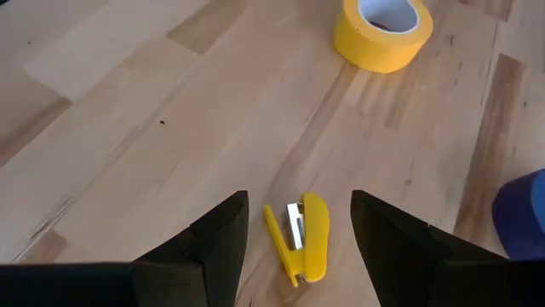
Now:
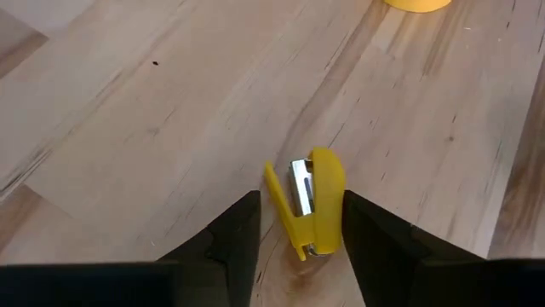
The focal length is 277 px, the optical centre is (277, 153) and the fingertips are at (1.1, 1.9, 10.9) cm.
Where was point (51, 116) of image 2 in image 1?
[75, 170]
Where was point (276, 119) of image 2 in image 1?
[263, 168]
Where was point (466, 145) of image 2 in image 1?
[421, 187]
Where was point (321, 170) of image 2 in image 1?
[310, 211]
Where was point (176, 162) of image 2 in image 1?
[179, 208]
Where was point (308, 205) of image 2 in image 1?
[300, 241]
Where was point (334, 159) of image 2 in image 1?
[320, 201]
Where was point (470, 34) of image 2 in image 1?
[425, 91]
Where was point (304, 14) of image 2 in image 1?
[286, 77]
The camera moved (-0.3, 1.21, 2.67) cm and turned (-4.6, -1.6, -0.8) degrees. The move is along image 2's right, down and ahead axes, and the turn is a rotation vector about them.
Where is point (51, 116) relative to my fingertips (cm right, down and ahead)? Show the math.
Same point in image 1: (75, 170)
Lens distortion: small
With the camera's turn undone = (75, 170) rotated by (4.6, 1.6, 0.8) degrees = (87, 145)
Parallax in x = 87 − 51 = 36 px
Pixels from centre = 87 − 277 = -190 px
Depth = (focal length × move right − pixels from centre × move ahead) ÷ parallax = (277 × (-0.3) − (-190) × 2.67) ÷ 36 = (-83.1 − (-507.3)) ÷ 36 = 424.2 ÷ 36 = 11.8 cm
Right of the camera ≈ -9.8 cm
Down from the camera ≈ -1.6 cm
From the fingertips = (right, down, depth) − fingertips = (-9.8, -1.6, 11.8) − (1.1, 1.9, 10.9) = (-10.9, -3.5, 0.9) cm
If I closed now, would that point be between the fingertips? no
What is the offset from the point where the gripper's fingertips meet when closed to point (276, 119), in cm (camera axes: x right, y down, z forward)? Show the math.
Same point in image 1: (263, 168)
Lens distortion: small
With the camera's turn undone = (263, 168) rotated by (4.6, 1.6, 0.8) degrees = (271, 146)
Parallax in y = 146 − 119 = 27 px
Pixels from centre = 146 − 153 = -7 px
Depth = (focal length × move down − pixels from centre × move ahead) ÷ parallax = (277 × 1.21 − (-7) × 2.67) ÷ 27 = (335.17 − (-18.69)) ÷ 27 = 353.86 ÷ 27 = 13.1 cm
Right of the camera = (x − centre x) × depth ÷ focal length = (276 − 277) × 13.1 ÷ 277 = 0.0 cm
Down from the camera = (y − centre y) × depth ÷ focal length = (119 − 153) × 13.1 ÷ 277 = -1.6 cm
From the fingertips = (right, down, depth) − fingertips = (0.0, -1.6, 13.1) − (1.1, 1.9, 10.9) = (-1.1, -3.5, 2.2) cm
If I closed now, would that point be between the fingertips? no
